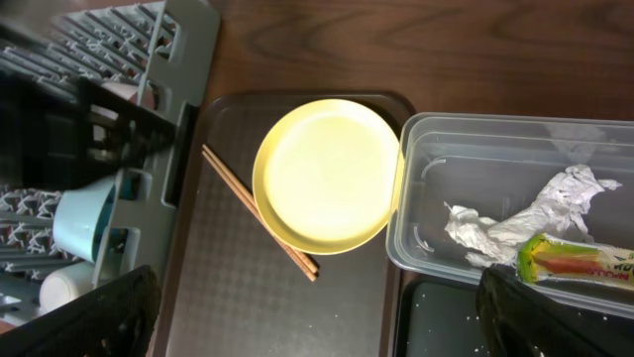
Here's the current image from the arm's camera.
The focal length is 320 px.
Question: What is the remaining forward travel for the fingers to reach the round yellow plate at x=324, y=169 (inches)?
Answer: 11.7 inches

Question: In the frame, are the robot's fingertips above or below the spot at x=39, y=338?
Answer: above

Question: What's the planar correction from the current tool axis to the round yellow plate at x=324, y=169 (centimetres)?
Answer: 1.1 centimetres right, then 8.6 centimetres down

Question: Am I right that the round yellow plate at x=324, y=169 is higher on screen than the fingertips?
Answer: yes

